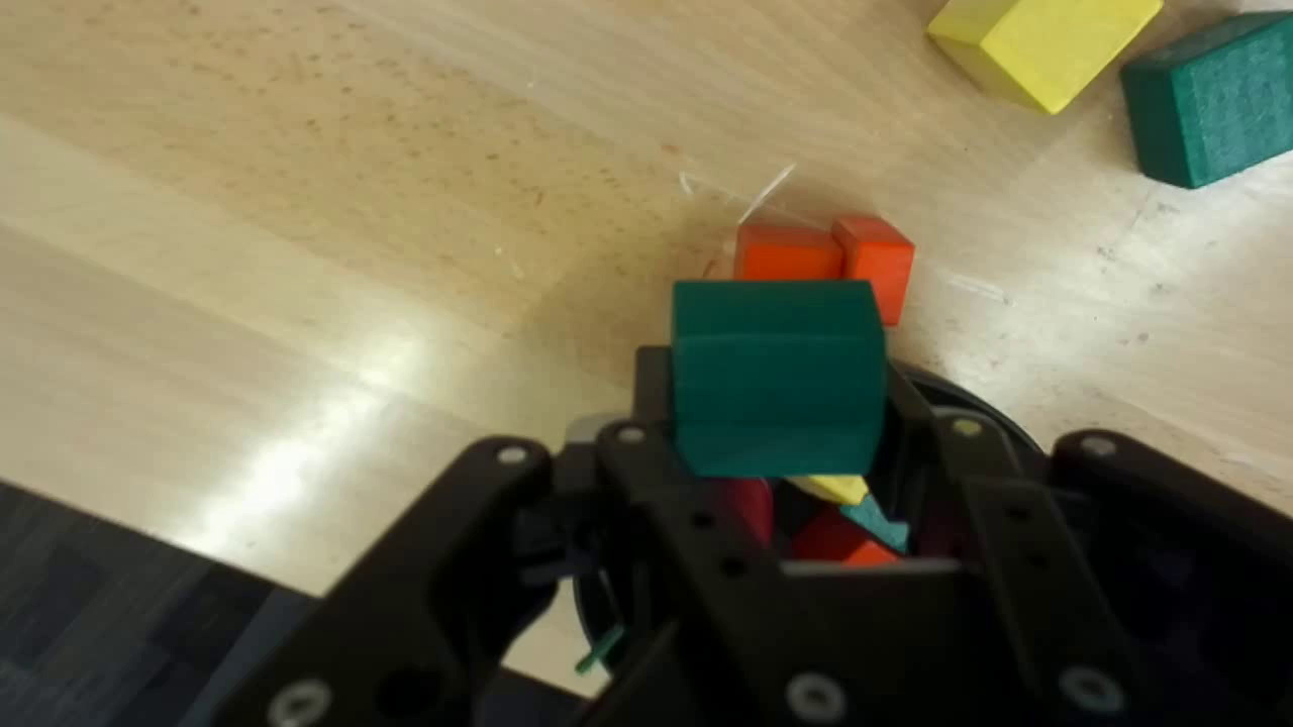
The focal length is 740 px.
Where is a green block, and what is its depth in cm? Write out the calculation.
Location: (777, 379)
Edges: (672, 380), (886, 378)
Apparent span = √((886 − 672)² + (380 − 378)²) = 214 px
True span ≈ 4.3 cm
Depth = focal length × true span ÷ apparent span = 740 × 4.3 ÷ 214 = 14.9 cm
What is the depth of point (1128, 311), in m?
0.280
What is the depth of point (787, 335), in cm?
14.9
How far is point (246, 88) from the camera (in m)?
0.256
